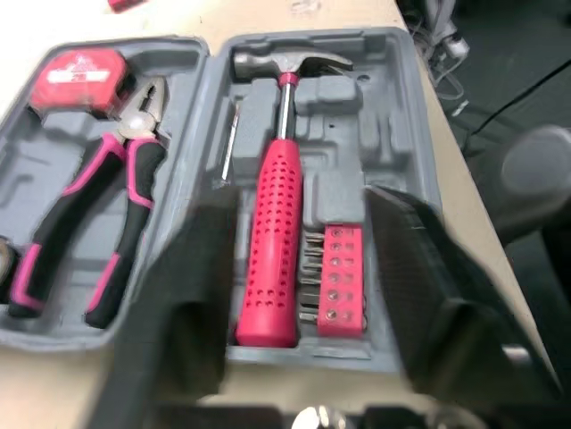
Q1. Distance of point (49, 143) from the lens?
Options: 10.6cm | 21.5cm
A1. 21.5cm

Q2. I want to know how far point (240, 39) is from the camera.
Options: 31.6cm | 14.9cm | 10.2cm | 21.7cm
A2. 21.7cm

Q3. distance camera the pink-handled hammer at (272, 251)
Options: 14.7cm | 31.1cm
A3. 14.7cm

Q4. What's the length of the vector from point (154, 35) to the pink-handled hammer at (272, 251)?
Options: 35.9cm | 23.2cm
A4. 23.2cm

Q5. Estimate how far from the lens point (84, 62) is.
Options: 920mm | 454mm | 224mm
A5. 224mm

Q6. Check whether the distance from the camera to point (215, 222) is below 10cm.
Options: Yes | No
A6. Yes

